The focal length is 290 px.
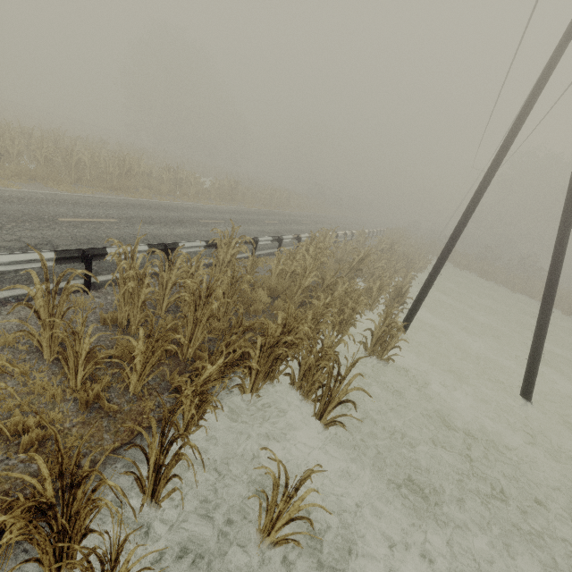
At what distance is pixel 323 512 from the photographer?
13.4ft

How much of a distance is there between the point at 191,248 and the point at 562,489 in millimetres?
10542

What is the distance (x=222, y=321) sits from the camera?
646 cm

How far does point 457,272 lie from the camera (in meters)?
30.7

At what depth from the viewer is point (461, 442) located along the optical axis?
6375mm

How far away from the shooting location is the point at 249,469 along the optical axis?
429cm

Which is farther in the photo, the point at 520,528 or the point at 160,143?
the point at 160,143

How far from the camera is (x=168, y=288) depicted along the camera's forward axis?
6000 millimetres

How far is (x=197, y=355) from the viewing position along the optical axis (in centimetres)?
523

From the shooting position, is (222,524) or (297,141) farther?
(297,141)

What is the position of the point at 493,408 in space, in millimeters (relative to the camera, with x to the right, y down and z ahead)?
(5920, 3501, 8148)

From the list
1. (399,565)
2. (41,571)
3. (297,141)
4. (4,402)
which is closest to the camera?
(41,571)

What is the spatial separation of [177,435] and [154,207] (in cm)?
1288

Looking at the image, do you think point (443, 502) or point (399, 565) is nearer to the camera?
point (399, 565)

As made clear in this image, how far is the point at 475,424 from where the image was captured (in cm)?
720

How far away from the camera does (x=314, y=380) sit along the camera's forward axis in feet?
17.8

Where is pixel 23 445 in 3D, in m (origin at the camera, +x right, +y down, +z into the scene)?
(-2.88, 1.75, 3.14)

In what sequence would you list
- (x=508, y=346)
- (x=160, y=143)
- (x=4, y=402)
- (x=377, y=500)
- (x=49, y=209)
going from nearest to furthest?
(x=4, y=402), (x=377, y=500), (x=49, y=209), (x=508, y=346), (x=160, y=143)
